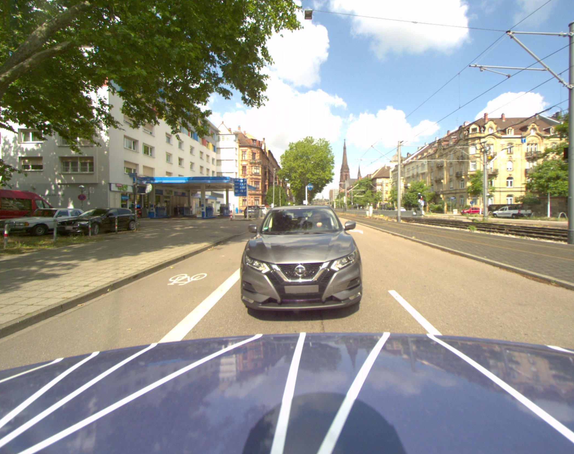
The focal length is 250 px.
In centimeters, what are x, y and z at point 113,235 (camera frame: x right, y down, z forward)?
(-905, 41, 1385)

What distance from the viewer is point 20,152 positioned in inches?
1036

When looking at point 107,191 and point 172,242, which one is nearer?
point 172,242

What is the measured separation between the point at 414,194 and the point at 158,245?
2225 inches

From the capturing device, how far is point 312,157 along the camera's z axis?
195ft

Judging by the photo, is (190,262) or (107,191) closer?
(190,262)

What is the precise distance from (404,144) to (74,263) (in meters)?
24.3

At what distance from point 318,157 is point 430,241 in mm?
52647

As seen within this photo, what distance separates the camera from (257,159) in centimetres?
5709

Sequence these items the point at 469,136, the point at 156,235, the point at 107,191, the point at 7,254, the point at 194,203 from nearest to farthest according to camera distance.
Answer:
the point at 7,254 < the point at 156,235 < the point at 107,191 < the point at 194,203 < the point at 469,136

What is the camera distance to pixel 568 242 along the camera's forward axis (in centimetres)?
779

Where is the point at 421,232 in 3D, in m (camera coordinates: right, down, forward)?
(7.48, 0.29, 13.24)

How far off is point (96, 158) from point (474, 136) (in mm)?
63830

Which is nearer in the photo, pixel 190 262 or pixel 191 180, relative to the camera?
pixel 190 262

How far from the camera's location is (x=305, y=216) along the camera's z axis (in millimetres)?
4884

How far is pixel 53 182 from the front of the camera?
26320 mm

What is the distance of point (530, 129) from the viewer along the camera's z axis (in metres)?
47.1

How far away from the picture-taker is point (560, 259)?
6198mm

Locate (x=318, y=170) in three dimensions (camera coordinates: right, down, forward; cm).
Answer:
(825, -1417, 6061)

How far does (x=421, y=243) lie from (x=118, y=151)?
1186 inches

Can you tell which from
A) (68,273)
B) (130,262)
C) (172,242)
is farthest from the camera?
(172,242)

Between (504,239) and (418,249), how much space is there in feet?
15.2

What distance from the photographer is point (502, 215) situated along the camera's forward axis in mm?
30440
